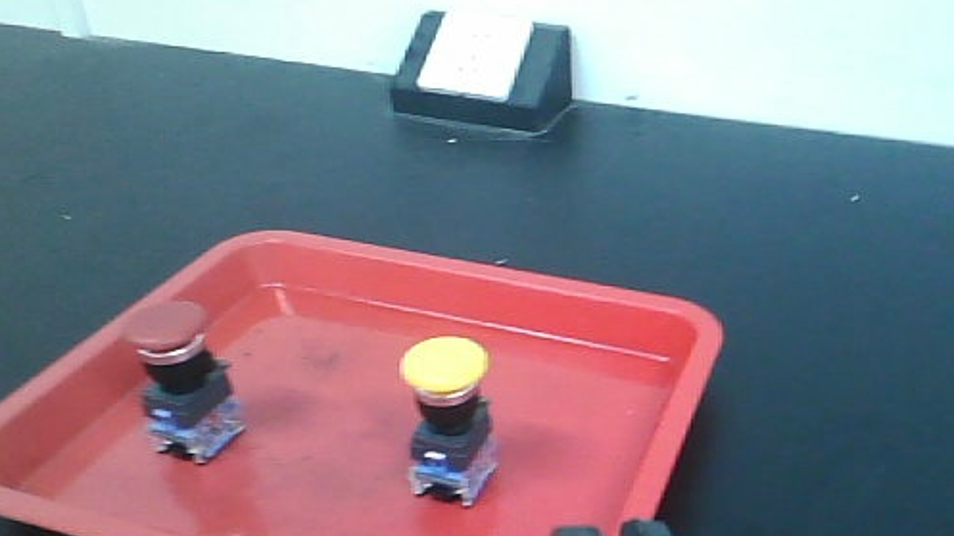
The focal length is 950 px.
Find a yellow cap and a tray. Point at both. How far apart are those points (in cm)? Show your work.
Yellow cap: at (444, 364), depth ≈ 43.0 cm
Tray: at (304, 511), depth ≈ 45.8 cm
Difference in the image plane ≈ 10.1 cm
Depth difference = 45.8 - 43.0 = 2.8 cm
Straight-line distance = sqrt(difference in the image plane^2 + depth difference^2) = sqrt(10.1^2 + 2.8^2) = 10.5 cm
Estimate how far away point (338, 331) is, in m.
0.583
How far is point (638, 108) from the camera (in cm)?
88.6
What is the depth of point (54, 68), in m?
0.958
